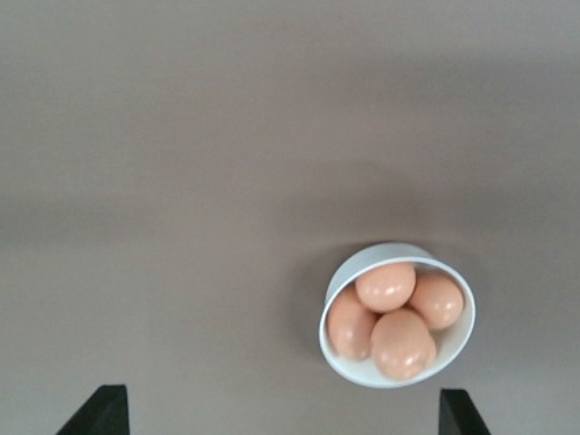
**Is the bowl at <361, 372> right of the gripper or left of it? Return JSON.**
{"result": "right"}

**Current distance from fingertips to the egg at <385, 287>, in cm? Return JSON.**
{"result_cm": 21.6}

**How far must the end effector move forward until its tips are level with the bowl, in cm? Return JSON.**
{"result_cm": 23.4}

